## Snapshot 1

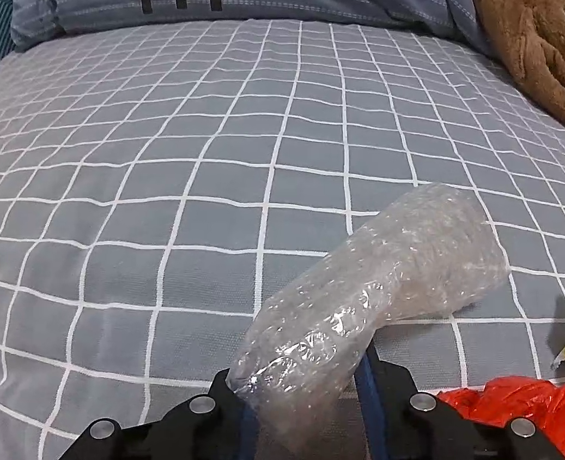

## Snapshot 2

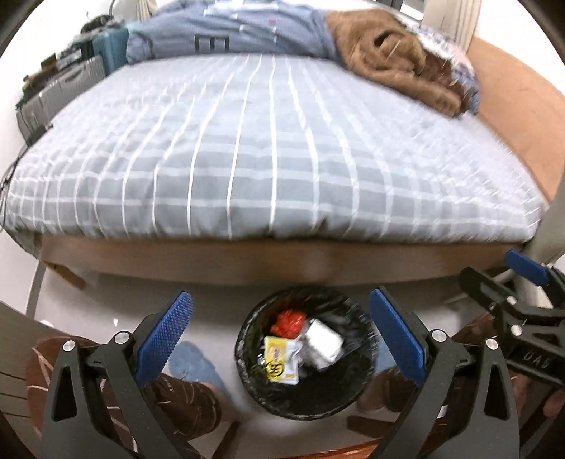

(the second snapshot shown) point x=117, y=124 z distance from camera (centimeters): 27
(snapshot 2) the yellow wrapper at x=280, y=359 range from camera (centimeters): 44
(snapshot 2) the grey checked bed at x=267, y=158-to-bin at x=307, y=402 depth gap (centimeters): 12
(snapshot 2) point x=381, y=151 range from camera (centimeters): 28
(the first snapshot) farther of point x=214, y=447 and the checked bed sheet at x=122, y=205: checked bed sheet at x=122, y=205
